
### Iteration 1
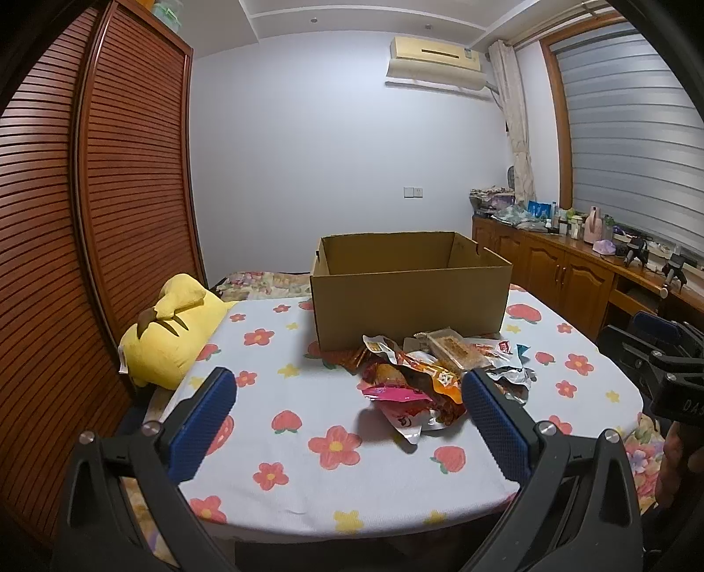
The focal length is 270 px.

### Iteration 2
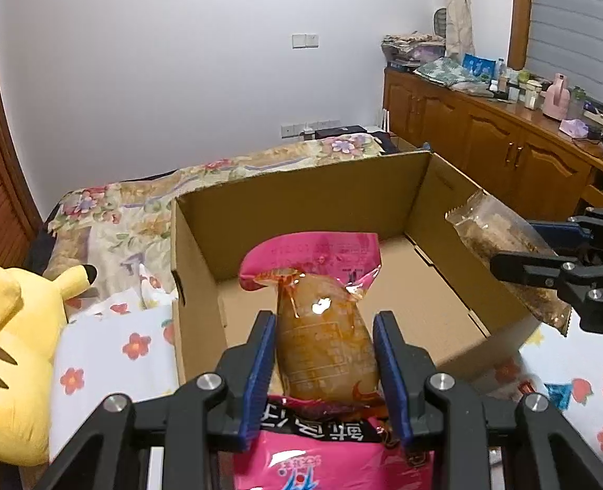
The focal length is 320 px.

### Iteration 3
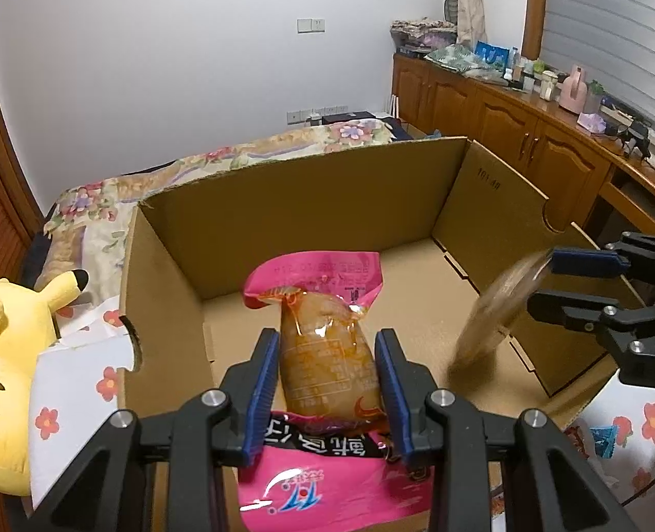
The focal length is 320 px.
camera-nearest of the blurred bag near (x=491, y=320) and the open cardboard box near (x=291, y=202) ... the blurred bag
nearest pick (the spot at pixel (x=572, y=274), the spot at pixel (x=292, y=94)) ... the spot at pixel (x=572, y=274)
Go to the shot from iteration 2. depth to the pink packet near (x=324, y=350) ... 10 cm
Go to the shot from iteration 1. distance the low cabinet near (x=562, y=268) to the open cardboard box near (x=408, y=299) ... 145 cm
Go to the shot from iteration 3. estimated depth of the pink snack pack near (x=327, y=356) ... 10 cm
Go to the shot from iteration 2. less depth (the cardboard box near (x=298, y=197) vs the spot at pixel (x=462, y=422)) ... the spot at pixel (x=462, y=422)
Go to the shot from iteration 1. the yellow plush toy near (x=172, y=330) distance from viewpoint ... 57 cm
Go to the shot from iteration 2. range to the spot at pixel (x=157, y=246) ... 89 cm
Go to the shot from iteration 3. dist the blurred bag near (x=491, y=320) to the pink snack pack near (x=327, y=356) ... 12 cm
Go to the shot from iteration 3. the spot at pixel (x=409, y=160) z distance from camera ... 27 cm
